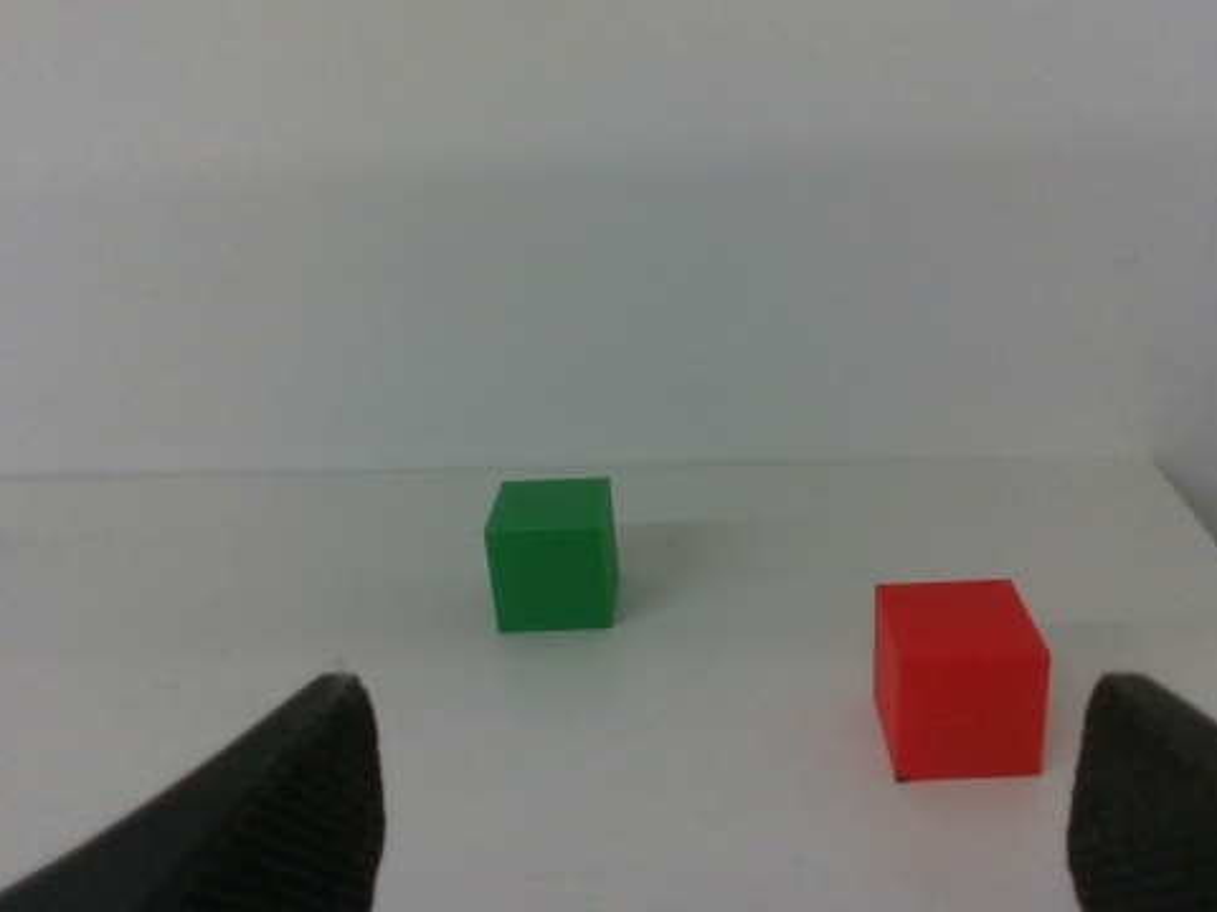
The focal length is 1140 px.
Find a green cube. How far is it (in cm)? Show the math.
Position in the image: (551, 523)
Opposite edges: (546, 479), (556, 629)
Size in pixels = √((556 − 546)² + (629 − 479)²) = 150 px
True size ≈ 6.8 cm
Distance from the camera = focal length × true size / size in pixels = 1140 × 6.8 / 150 = 51.7 cm
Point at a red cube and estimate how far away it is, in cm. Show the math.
Position in the image: (962, 657)
Opposite edges: (958, 584), (965, 776)
Size in pixels = √((965 − 958)² + (776 − 584)²) = 192 px
True size ≈ 6.6 cm
Distance from the camera = focal length × true size / size in pixels = 1140 × 6.6 / 192 = 39.2 cm
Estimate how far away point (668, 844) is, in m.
0.376
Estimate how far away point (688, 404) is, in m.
0.643
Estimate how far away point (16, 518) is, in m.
0.588
